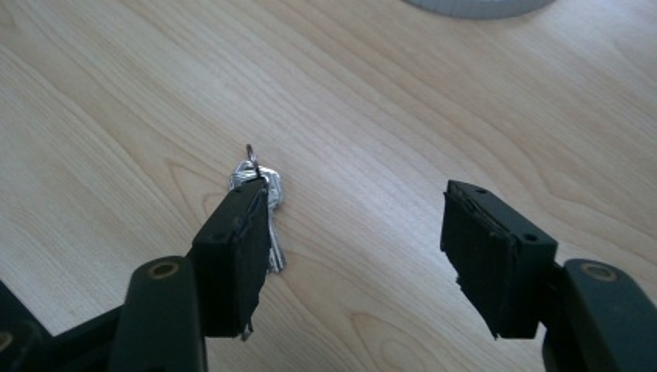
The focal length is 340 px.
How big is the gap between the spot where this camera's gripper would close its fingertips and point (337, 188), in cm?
7.3

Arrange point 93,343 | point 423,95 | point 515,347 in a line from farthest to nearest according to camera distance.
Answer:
point 423,95 → point 515,347 → point 93,343

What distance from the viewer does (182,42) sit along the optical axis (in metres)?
0.207

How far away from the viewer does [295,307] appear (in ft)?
0.557

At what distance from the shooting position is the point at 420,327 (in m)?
0.168

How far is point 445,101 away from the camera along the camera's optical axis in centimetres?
19.8

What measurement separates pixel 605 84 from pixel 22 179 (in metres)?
0.342

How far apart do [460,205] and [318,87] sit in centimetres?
13.3

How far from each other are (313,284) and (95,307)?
11.2 centimetres

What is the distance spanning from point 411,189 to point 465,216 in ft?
0.317

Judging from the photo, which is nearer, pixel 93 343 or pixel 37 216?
pixel 93 343

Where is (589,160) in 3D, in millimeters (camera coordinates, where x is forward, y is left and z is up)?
(189, -148, 14)

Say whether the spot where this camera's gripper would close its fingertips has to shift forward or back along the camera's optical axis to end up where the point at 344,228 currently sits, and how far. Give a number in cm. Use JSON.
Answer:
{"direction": "forward", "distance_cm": 6.7}

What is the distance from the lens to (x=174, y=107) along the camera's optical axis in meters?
0.197

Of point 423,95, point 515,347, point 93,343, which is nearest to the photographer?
point 93,343

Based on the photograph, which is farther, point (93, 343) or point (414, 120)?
point (414, 120)

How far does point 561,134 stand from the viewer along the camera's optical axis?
0.193 meters

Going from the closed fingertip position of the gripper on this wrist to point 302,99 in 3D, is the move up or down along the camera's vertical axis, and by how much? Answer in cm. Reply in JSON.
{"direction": "up", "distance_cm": 5.7}

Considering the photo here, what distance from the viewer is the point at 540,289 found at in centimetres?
7.1

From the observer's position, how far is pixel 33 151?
19.0cm

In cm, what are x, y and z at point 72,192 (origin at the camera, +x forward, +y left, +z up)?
(18.4, 14.1, -0.4)

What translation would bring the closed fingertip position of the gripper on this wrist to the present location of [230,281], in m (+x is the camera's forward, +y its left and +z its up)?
(-0.042, 0.029, -0.013)

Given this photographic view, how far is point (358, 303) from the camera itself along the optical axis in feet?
0.559

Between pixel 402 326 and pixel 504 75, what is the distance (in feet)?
0.517

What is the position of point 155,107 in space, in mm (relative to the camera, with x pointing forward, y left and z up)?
(197, 101, 46)

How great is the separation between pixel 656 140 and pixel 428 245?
0.148 m
